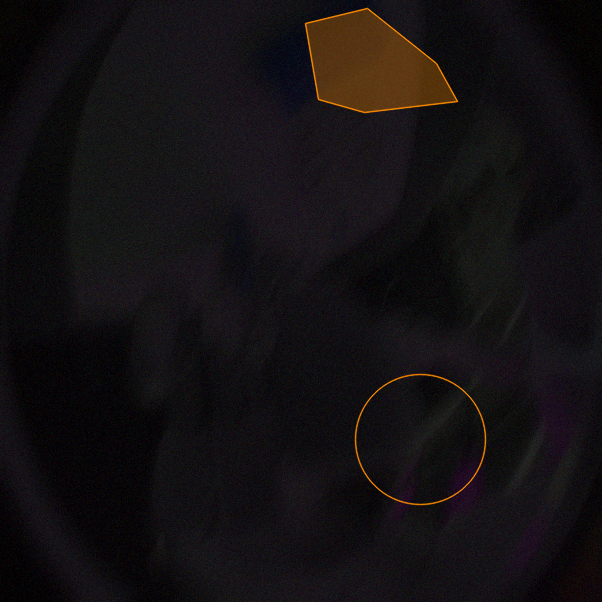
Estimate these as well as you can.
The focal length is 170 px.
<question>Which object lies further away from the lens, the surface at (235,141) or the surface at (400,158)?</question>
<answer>I'd go with the surface at (400,158).</answer>
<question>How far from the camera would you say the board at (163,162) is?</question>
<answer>Somewhere near 0.071 meters.</answer>
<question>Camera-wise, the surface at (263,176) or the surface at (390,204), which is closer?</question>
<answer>It looks like the surface at (263,176) is nearer.</answer>
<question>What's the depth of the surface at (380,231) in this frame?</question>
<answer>Looks like 0.357 meters.</answer>
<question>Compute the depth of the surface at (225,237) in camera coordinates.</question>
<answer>0.158 meters.</answer>
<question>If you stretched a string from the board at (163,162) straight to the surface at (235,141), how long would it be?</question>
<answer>It comes to 0.047 meters.</answer>
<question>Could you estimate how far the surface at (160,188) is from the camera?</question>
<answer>About 0.083 meters from the camera.</answer>
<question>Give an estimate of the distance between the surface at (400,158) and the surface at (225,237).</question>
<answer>Around 0.223 meters.</answer>
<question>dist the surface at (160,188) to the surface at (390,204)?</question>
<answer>I'd say 0.324 meters.</answer>
